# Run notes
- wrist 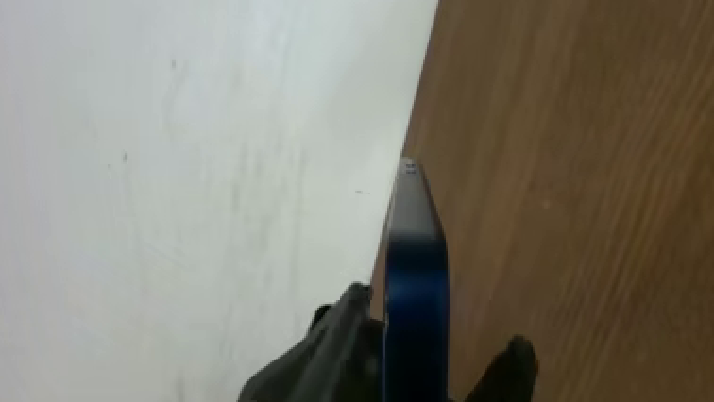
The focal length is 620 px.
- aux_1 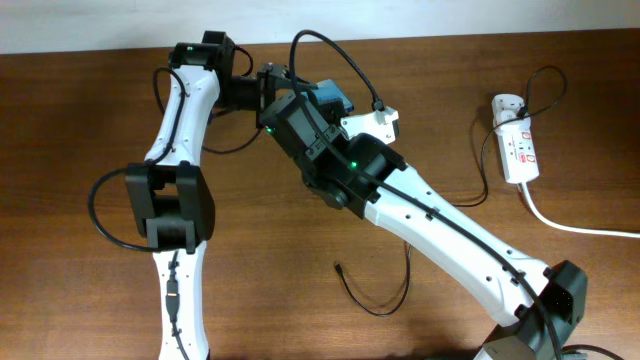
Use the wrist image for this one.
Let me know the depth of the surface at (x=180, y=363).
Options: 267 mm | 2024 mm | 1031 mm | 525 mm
525 mm

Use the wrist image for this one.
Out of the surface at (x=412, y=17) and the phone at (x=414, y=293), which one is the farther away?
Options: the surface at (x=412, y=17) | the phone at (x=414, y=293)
the surface at (x=412, y=17)

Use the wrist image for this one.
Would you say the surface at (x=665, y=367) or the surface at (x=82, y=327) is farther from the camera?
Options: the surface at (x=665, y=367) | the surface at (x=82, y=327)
the surface at (x=82, y=327)

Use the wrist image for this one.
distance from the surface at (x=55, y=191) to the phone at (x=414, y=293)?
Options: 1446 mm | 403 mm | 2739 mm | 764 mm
403 mm

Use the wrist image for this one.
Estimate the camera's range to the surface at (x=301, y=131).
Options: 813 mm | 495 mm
495 mm

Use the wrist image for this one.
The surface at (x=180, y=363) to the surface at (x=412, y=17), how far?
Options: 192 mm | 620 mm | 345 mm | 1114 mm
345 mm

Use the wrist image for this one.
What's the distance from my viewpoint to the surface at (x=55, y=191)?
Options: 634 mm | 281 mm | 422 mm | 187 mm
422 mm

